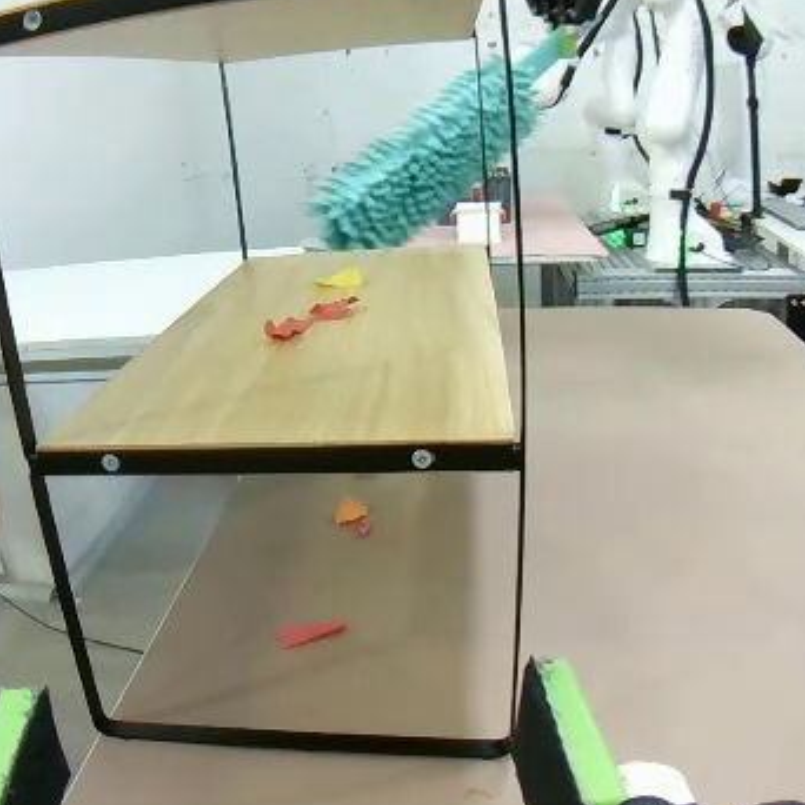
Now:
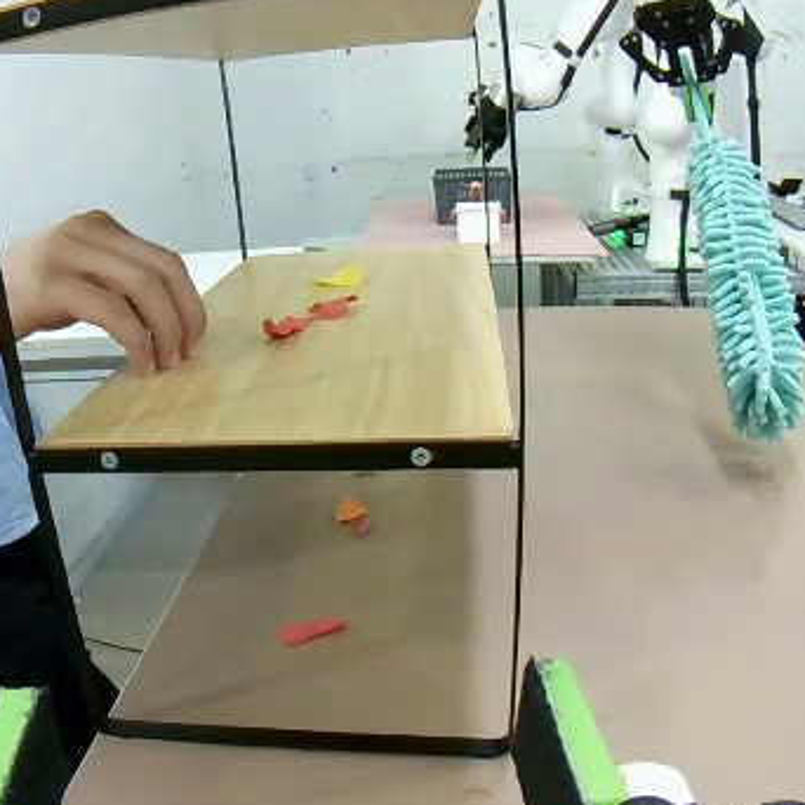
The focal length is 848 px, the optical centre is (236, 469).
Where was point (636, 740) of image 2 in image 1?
[636, 739]
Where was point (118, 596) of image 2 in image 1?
[119, 597]
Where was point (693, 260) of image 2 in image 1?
[693, 259]
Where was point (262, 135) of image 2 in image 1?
[262, 135]
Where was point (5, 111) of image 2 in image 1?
[8, 114]
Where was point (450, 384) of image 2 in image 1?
[451, 386]
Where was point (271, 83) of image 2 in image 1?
[272, 84]
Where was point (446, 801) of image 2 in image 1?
[446, 802]
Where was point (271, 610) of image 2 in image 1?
[272, 612]
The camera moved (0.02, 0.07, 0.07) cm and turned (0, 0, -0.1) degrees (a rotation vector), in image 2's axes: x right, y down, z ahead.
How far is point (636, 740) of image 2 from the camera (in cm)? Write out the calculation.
In image 1: (636, 739)
Lens distortion: too large to triangulate
Estimated depth ≈ 35.9 cm
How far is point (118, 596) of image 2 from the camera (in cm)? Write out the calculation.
In image 1: (119, 597)
Lens distortion: small
Without the rotation = (119, 597) rotated by (0, 0, 0.1) degrees = (119, 597)
Disparity in x = 119 − 118 = 1 px, too small to triangulate
Estimated depth ≈ 209.0 cm
